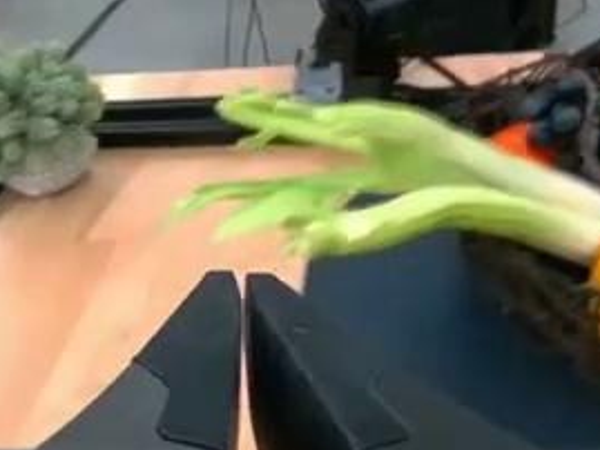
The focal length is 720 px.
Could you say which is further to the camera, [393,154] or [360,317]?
[360,317]

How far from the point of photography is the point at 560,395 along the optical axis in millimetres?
453

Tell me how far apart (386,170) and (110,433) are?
1.018 ft

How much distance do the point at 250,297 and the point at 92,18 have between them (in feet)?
12.471

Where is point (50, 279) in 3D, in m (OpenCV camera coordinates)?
(-0.209, 0.046, 0.581)

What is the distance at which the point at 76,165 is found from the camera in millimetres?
666

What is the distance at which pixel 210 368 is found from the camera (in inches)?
2.95

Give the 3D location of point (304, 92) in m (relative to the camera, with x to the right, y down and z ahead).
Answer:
(0.002, -0.138, 0.756)

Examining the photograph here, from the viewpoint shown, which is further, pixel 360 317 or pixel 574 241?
pixel 360 317

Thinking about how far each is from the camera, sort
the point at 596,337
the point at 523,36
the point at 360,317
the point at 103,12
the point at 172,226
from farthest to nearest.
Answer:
the point at 103,12
the point at 523,36
the point at 172,226
the point at 360,317
the point at 596,337

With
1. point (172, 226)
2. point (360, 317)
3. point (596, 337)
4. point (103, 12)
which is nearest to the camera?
point (596, 337)

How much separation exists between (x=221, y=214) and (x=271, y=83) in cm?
23.4

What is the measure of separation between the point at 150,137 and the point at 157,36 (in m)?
2.725

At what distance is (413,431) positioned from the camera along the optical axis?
65 millimetres

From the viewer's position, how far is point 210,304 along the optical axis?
9.4 cm

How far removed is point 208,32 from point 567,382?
9.939 feet

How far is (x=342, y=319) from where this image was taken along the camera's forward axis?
1.689 ft

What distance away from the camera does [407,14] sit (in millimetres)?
641

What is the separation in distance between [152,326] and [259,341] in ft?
1.479

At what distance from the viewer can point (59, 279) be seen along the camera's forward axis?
0.580 m

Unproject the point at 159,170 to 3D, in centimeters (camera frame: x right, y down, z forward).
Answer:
(-14.1, -5.4, 70.6)

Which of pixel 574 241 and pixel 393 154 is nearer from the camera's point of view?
pixel 393 154

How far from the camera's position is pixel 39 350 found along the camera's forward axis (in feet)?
1.686
